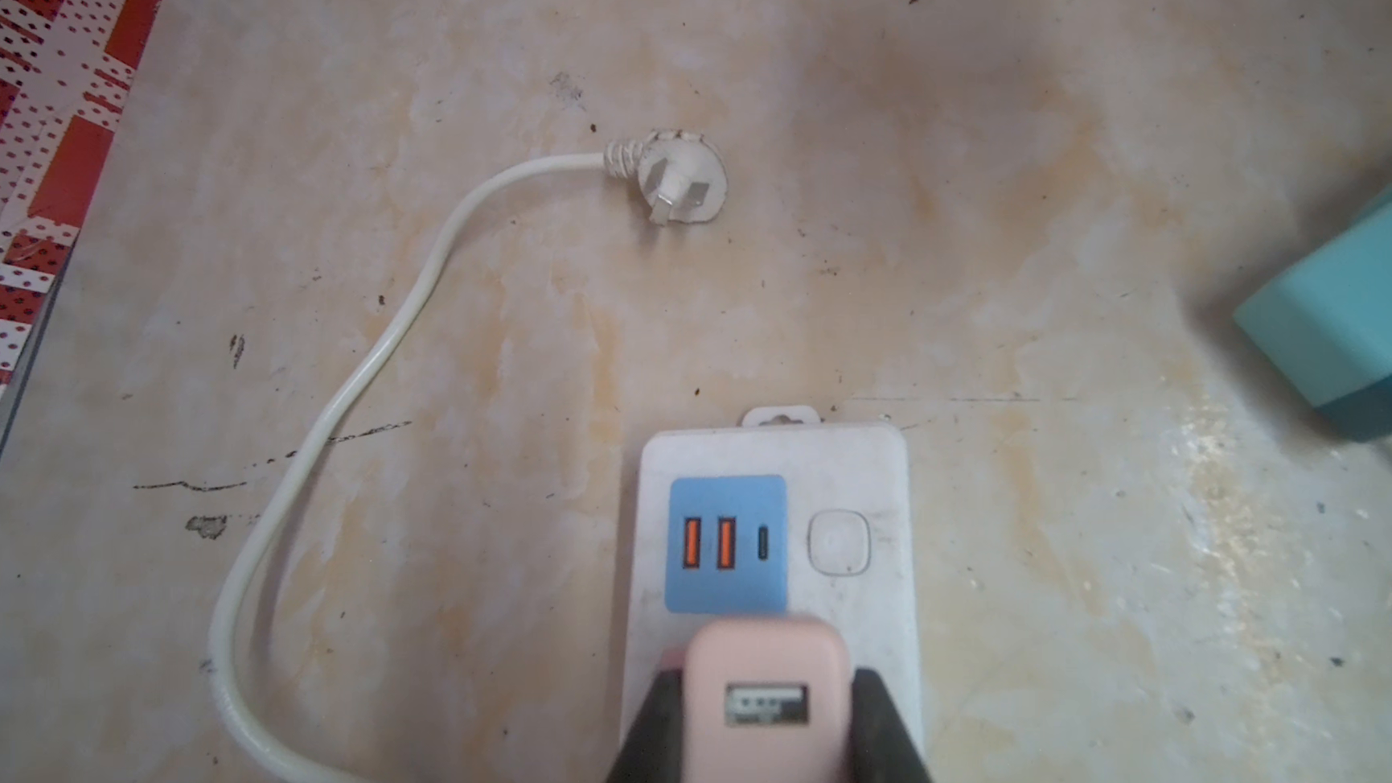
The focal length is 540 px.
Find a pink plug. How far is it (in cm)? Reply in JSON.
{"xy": [766, 663], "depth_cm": 8.2}
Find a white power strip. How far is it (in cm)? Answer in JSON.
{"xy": [871, 470], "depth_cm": 14.5}
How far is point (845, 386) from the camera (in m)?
0.184
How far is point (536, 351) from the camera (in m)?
0.215
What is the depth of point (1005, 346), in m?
0.176
